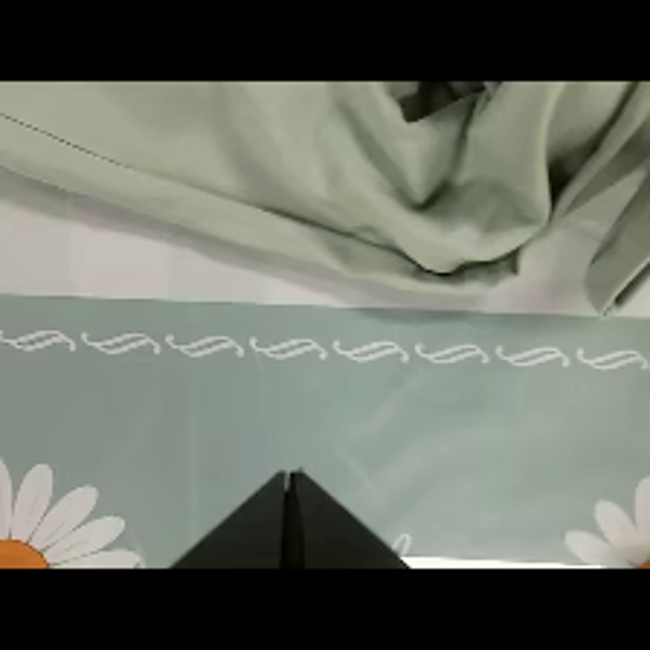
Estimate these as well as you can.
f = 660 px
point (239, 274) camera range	28.7cm
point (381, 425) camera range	31.0cm
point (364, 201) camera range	28.0cm
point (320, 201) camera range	27.9cm
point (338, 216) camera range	28.1cm
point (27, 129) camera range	26.4cm
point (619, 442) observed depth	31.8cm
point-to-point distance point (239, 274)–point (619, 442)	19.7cm
